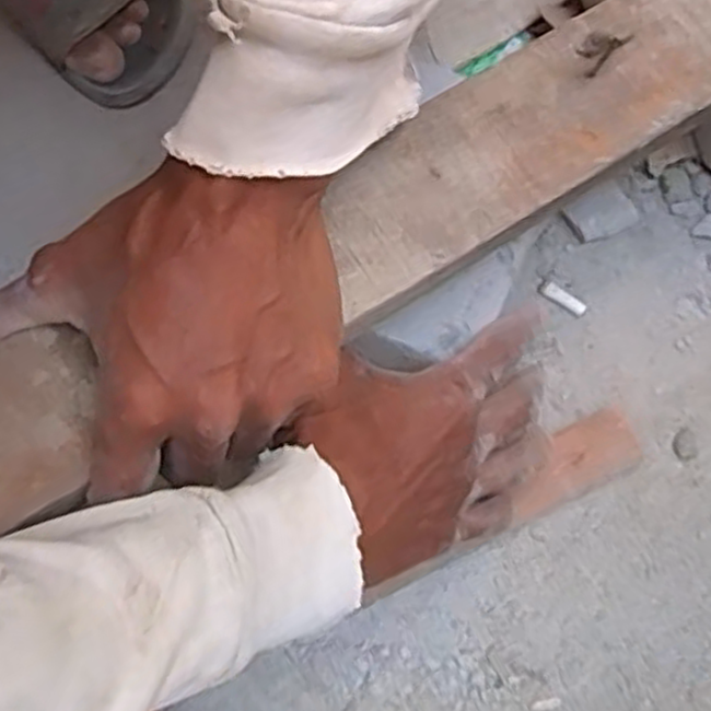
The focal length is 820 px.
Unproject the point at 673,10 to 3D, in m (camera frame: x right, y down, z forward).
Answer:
(0.151, -0.164, 0.380)

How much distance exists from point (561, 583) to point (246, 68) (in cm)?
33.7

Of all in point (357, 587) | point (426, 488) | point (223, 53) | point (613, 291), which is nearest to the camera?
point (223, 53)

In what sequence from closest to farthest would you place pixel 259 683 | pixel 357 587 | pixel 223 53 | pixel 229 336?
pixel 223 53, pixel 229 336, pixel 357 587, pixel 259 683

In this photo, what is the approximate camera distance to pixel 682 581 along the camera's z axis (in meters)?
0.471

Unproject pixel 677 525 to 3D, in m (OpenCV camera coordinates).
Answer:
(0.181, 0.094, 0.479)

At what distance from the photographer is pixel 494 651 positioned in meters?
0.458

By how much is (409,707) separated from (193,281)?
276 mm

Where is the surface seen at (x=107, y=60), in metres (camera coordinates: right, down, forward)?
(-0.170, -0.202, 0.545)

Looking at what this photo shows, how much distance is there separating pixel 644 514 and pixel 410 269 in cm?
23.2

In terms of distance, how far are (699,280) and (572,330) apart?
3.48 inches

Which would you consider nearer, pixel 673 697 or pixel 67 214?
pixel 673 697

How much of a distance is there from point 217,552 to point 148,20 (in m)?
0.416

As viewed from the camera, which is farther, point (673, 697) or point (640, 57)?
point (673, 697)

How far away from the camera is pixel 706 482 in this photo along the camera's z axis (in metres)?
0.486

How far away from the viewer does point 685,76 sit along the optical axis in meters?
0.375

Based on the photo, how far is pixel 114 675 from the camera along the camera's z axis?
0.259 metres

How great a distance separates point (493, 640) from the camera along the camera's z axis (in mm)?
460

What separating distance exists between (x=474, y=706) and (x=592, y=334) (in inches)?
8.69

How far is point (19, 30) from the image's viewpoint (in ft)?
1.836

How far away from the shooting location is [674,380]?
0.502 m

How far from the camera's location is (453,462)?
37.1 cm
